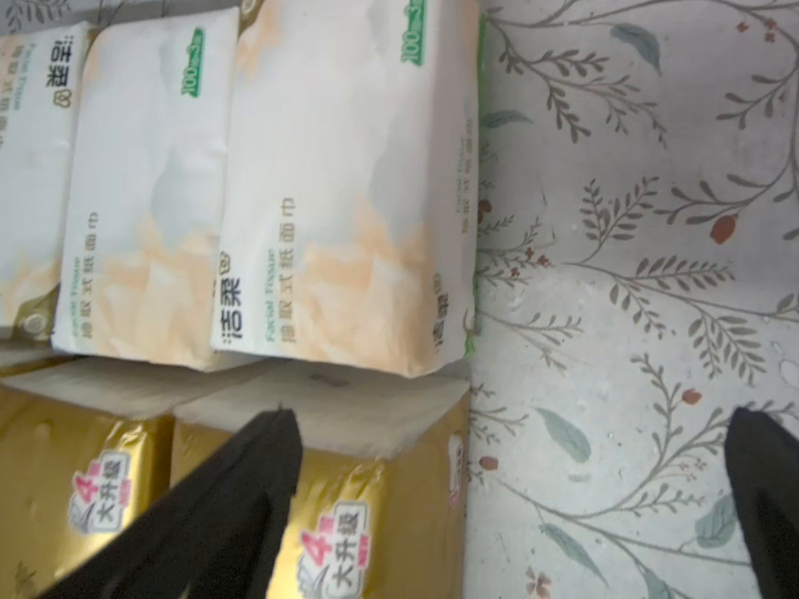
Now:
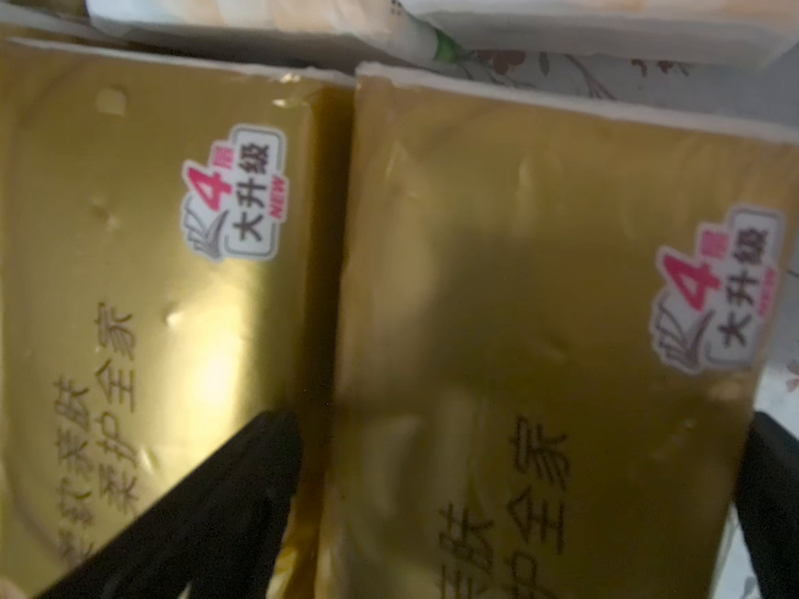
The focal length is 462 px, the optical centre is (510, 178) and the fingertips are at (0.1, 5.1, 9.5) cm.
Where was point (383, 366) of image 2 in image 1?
out of view
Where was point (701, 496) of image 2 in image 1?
out of view
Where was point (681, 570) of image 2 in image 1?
out of view
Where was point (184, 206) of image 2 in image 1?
[71, 501]
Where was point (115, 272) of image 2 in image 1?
[31, 542]
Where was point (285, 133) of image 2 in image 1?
[130, 453]
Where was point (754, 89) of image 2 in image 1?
[482, 357]
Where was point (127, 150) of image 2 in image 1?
[47, 462]
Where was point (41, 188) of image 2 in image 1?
[0, 482]
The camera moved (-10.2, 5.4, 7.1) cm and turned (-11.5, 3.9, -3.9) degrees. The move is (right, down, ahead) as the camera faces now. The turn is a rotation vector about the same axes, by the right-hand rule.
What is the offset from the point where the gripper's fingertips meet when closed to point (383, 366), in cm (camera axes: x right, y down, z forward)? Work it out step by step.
Match in image 1: out of view, so can't triangulate
Depth by eye: about 8.5 cm
Right of the camera: about -2.3 cm
Down from the camera: about 3.2 cm
From the fingertips = (right, down, depth) - fingertips = (-2.3, 3.2, 8.5) - (0.1, 5.1, 9.5) = (-2.4, -1.9, -1.0) cm
Between the fingers? no
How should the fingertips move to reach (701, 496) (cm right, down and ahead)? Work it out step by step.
Match in image 1: out of view, so can't triangulate
Depth by eye: about 7.6 cm
Right of the camera: about 3.2 cm
Down from the camera: about 4.9 cm
From the fingertips = (right, down, depth) - fingertips = (3.2, 4.9, 7.6) - (0.1, 5.1, 9.5) = (3.1, -0.2, -1.9) cm
Between the fingers? maybe
